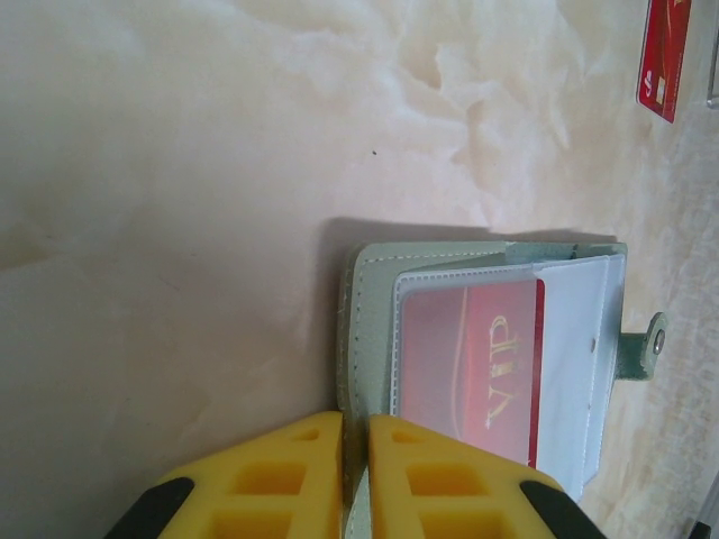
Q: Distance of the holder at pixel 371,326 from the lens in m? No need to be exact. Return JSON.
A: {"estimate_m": 0.09}
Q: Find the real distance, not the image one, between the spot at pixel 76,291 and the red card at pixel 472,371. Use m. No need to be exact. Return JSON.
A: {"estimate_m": 0.09}
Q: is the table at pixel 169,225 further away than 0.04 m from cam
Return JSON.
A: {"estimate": true}
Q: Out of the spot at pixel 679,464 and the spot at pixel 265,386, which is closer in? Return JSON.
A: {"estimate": "spot at pixel 265,386"}
